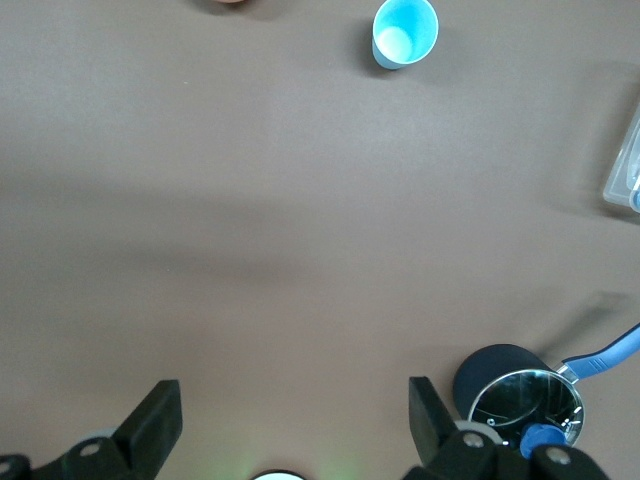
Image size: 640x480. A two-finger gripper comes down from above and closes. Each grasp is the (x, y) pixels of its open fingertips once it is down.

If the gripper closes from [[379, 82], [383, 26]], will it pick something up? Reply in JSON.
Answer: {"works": false, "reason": "blocked"}

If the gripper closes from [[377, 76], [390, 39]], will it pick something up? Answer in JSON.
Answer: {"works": true}

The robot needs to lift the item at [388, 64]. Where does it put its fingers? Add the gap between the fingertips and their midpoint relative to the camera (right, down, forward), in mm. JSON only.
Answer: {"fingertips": [[381, 69], [392, 50]], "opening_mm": 27, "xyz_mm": [82, -230, 488]}

